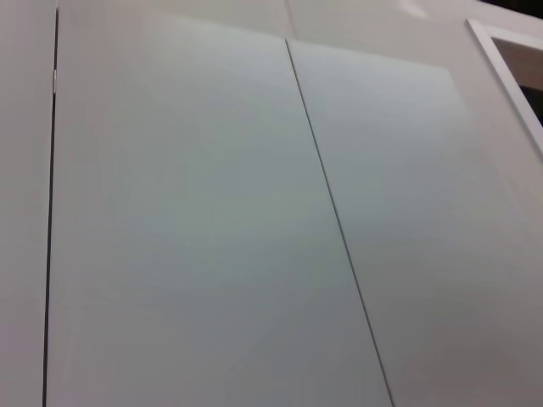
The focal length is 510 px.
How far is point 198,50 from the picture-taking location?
0.802 m

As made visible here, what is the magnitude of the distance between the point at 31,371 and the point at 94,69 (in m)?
0.405

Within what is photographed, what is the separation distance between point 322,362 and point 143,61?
48.5 centimetres

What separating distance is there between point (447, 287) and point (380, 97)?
35.6 cm

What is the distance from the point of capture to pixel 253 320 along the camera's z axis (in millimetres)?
612

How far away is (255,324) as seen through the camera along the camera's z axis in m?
0.611

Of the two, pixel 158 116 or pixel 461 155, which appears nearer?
pixel 158 116

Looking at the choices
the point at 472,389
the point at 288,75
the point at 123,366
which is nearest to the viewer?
the point at 123,366

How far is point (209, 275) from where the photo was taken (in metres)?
0.621

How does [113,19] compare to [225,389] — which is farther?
[113,19]

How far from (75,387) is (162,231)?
199 mm

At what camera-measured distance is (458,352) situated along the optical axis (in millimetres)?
684

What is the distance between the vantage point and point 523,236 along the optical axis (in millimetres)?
855

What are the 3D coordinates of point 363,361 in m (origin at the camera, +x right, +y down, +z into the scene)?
(0.105, 0.191, 0.628)

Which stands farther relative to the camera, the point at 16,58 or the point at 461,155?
the point at 461,155

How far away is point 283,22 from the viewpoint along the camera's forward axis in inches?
36.07

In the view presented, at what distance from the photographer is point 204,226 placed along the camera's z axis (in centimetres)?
65.4

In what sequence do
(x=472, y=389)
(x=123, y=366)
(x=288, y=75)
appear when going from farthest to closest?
1. (x=288, y=75)
2. (x=472, y=389)
3. (x=123, y=366)

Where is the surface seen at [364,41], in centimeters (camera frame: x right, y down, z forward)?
(16.5, -31.0, 97.9)

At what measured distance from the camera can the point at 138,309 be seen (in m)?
0.566

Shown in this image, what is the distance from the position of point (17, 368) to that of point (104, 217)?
0.188m

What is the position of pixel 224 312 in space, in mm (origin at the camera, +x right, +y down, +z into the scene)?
(-62, 127, 603)

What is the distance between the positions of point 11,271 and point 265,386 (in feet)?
0.970
